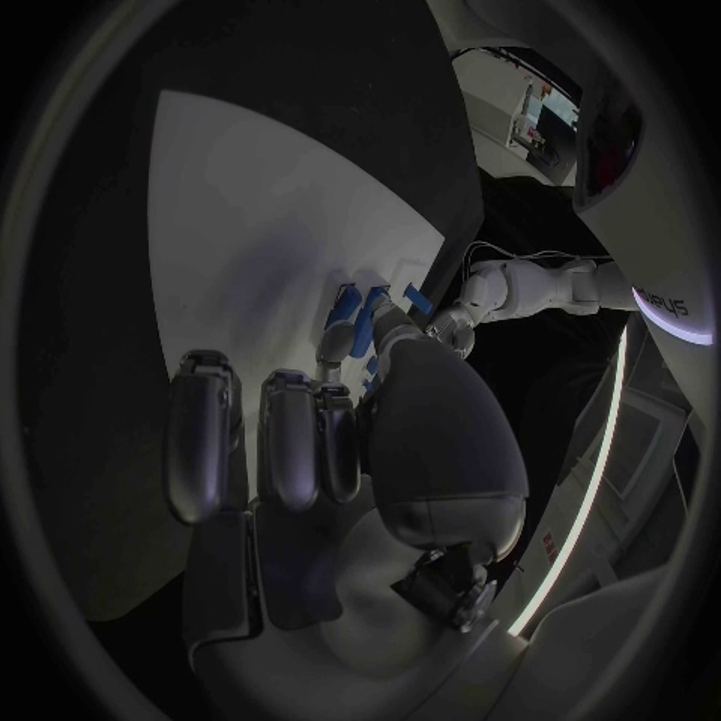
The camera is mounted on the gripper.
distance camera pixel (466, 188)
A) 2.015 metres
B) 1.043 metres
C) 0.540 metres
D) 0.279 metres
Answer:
D) 0.279 metres
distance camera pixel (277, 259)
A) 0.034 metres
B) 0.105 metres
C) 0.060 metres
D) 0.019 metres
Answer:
B) 0.105 metres
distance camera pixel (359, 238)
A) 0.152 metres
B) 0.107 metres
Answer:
A) 0.152 metres
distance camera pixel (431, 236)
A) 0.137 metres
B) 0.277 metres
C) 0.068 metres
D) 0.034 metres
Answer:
B) 0.277 metres
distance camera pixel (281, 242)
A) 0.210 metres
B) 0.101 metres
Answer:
B) 0.101 metres
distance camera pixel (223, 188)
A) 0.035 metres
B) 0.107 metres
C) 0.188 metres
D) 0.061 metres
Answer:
D) 0.061 metres
